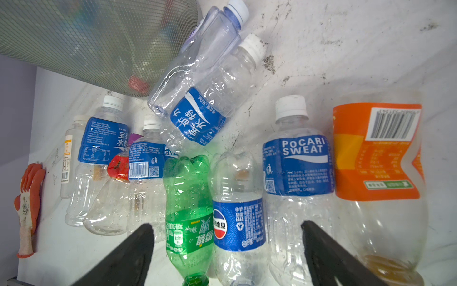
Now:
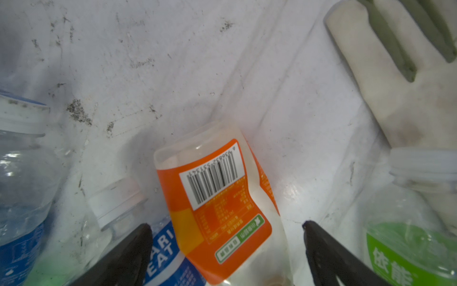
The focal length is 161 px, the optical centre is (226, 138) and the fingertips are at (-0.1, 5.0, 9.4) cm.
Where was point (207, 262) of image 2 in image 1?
[357, 182]
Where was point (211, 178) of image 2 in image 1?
[390, 124]
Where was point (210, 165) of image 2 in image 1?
[397, 113]
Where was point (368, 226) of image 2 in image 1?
out of view
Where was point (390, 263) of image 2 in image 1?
out of view
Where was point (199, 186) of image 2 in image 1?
[380, 125]
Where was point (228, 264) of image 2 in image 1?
[372, 193]
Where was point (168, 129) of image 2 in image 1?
[330, 94]
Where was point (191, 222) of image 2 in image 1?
[356, 149]
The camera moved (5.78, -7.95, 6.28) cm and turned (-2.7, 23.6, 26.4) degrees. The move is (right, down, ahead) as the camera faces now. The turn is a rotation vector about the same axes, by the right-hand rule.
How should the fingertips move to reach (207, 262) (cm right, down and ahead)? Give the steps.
Match in image 1: (357, 182)
Lens distortion: small
With the camera's turn undone = (357, 182) rotated by (2.7, -23.6, -26.4) degrees = (275, 130)
Shift in y = 130 - 262 = -132 px
Pixels from centre = 130 - 138 = -8 px
Depth = (focal length × move down - pixels from centre × move ahead) / shift = (161 × (-7.95) - (-8) × 6.28) / (-132) = (-1279.95 - (-50.24)) / (-132) = -1229.71 / (-132) = 9.3 cm
Right of the camera ≈ -1.1 cm
Down from the camera ≈ 6.7 cm
Offset = (right, down, depth) - fingertips = (-1.1, 6.7, 9.3) - (-0.1, 5.0, 9.4) = (-1.0, 1.7, -0.1) cm
Between the fingers? maybe
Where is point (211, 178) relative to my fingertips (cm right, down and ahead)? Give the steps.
Match in image 1: (390, 124)
Lens distortion: small
With the camera's turn undone = (390, 124) rotated by (2.7, -23.6, -26.4) degrees = (276, 78)
Shift in y = 78 - 178 = -100 px
Pixels from centre = 78 - 138 = -60 px
Depth = (focal length × move down - pixels from centre × move ahead) / shift = (161 × (-7.95) - (-60) × 6.28) / (-100) = (-1279.95 - (-376.8)) / (-100) = -903.15 / (-100) = 9.0 cm
Right of the camera = (x - centre x) × depth / focal length = (211 - 226) × 9.0 / 161 = -0.8 cm
Down from the camera = (y - centre y) × depth / focal length = (178 - 138) × 9.0 / 161 = 2.2 cm
Offset = (right, down, depth) - fingertips = (-0.8, 2.2, 9.0) - (-0.1, 5.0, 9.4) = (-0.7, -2.8, -0.4) cm
Between the fingers? no
